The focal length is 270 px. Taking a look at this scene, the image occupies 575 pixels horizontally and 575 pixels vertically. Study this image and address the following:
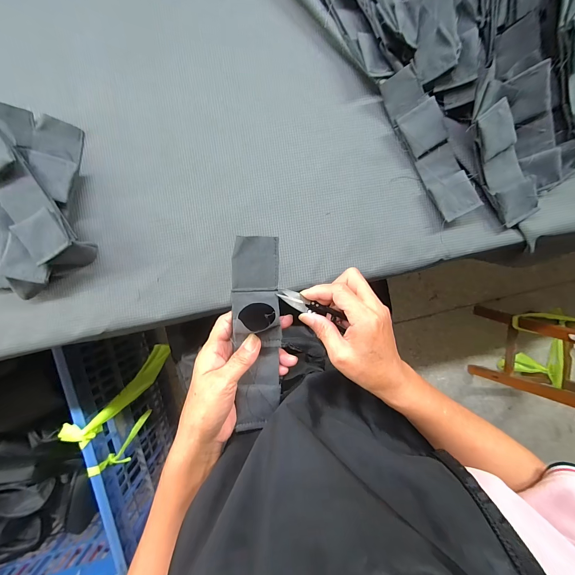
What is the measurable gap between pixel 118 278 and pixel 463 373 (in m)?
1.386

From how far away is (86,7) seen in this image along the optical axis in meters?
0.368

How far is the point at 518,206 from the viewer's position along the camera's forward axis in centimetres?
35.6

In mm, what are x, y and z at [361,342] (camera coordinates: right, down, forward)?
(63, 47, 232)

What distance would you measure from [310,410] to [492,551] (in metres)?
0.136

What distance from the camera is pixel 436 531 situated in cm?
15.0

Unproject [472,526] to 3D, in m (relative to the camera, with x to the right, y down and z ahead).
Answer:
(0.103, 0.133, 0.151)

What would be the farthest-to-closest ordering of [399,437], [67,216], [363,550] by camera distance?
1. [67,216]
2. [399,437]
3. [363,550]

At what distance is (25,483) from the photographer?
0.707 meters

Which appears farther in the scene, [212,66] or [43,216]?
[212,66]

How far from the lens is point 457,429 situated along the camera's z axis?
0.836ft

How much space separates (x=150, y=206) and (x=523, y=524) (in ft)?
1.511

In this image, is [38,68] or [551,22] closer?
[551,22]

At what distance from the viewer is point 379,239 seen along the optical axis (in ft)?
1.229

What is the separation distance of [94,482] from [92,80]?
0.828 meters

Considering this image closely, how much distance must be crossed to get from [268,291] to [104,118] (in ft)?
1.058

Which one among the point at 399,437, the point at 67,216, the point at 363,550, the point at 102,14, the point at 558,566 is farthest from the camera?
the point at 102,14

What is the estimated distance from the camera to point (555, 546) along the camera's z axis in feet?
0.540

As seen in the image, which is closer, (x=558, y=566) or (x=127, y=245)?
(x=558, y=566)

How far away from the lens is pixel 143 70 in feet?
1.182

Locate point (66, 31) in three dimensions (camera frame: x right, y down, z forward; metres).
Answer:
(-0.294, -0.341, 0.362)

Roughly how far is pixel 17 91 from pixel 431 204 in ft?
1.846

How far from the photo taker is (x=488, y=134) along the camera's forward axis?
0.325 meters
